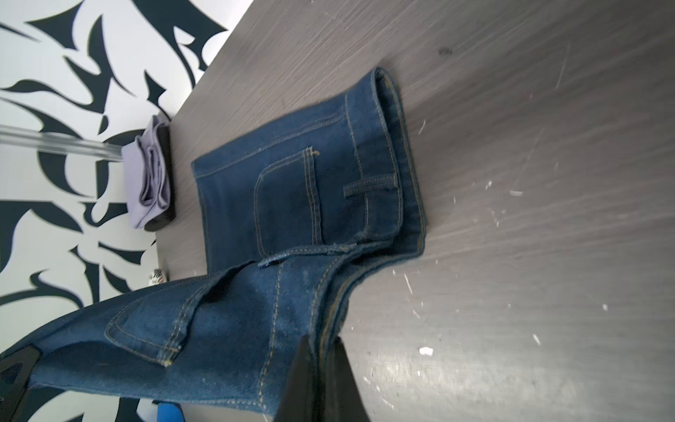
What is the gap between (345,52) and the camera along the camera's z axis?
268 mm

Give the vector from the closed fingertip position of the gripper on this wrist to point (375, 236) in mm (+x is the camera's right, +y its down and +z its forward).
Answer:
(51, -30, 133)

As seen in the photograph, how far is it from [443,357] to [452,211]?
118 millimetres

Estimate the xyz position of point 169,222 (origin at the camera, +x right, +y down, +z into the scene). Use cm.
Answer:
(-40.2, 2.2, 62.1)

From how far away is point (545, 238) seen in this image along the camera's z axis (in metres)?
0.163

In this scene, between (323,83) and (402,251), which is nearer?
(402,251)

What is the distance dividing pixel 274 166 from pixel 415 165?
0.654ft

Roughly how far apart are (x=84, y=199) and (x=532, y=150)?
952 mm

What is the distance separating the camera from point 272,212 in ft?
1.118

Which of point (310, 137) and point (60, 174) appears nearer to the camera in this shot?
point (310, 137)

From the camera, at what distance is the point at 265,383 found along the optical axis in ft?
0.360

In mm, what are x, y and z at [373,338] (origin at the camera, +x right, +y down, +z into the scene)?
(53, 122, 247)

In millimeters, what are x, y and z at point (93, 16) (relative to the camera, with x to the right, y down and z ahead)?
(-384, -310, 395)

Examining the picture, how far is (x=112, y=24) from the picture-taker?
0.413m

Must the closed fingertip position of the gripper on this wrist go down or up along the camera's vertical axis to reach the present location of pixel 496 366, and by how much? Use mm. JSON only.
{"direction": "down", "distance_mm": 59}

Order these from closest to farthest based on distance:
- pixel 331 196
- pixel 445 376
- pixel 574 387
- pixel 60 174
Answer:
1. pixel 574 387
2. pixel 445 376
3. pixel 331 196
4. pixel 60 174

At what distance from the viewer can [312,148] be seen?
294mm

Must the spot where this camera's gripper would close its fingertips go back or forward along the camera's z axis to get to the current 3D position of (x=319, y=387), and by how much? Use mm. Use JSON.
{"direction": "back", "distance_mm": 22}

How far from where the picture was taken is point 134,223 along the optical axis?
2.080 ft

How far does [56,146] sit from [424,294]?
0.938 m

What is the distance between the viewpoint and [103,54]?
45.7cm

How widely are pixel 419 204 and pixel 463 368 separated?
5.18 inches

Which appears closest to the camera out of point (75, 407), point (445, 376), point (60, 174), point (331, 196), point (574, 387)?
point (574, 387)

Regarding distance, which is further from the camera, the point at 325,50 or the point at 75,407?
the point at 75,407

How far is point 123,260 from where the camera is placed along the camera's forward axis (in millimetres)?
689

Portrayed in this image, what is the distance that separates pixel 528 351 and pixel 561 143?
0.136 metres

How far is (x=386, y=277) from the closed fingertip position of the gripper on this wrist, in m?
0.157
